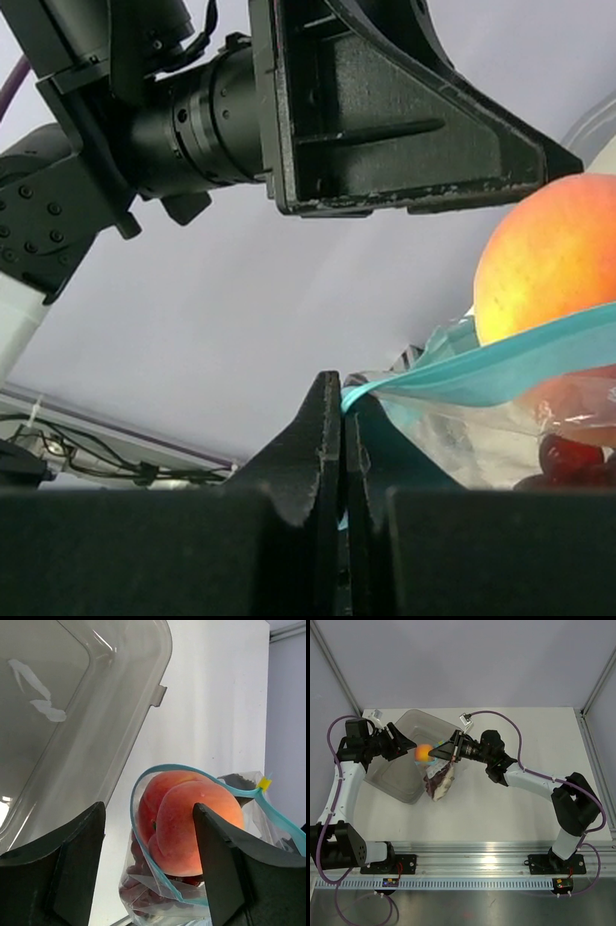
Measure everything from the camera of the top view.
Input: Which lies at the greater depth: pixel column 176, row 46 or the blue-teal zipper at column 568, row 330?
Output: pixel column 176, row 46
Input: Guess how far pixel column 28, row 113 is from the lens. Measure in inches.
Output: 22.8 inches
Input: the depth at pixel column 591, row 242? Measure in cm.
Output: 13.9 centimeters
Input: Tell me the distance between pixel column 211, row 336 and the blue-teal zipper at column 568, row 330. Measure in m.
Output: 0.629 meters
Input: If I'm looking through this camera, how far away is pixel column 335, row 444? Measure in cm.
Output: 9.7 centimeters
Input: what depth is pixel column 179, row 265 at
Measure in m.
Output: 0.671 meters
